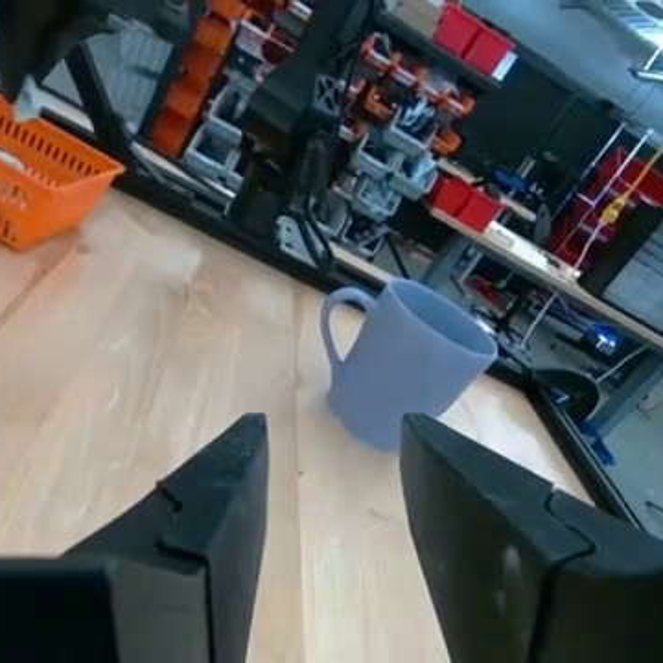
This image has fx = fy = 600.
Which side of the blue cup is its near side to the gripper, right or left, as the camera sees it? Return JSON. -> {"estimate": "left"}
The orange basket located at <6, 172> lands on which side, right or left, if the image is flipped side-to-side? Return JSON. -> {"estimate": "right"}
On which side of the blue cup, left or right as the camera sees it, should a brace go so it doesn't tip when the gripper pulls it sideways? Return JSON. -> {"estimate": "left"}
